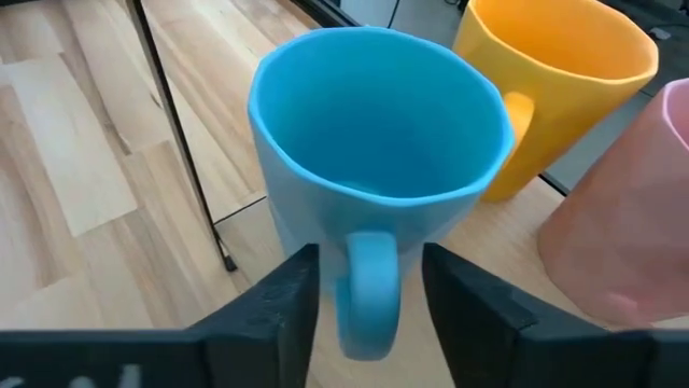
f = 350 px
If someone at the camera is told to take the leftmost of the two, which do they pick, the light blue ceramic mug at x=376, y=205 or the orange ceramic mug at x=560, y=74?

the light blue ceramic mug

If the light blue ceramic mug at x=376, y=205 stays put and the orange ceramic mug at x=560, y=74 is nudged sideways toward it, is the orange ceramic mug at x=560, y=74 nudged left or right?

left

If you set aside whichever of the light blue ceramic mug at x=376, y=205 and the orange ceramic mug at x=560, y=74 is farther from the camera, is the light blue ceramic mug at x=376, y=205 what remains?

yes

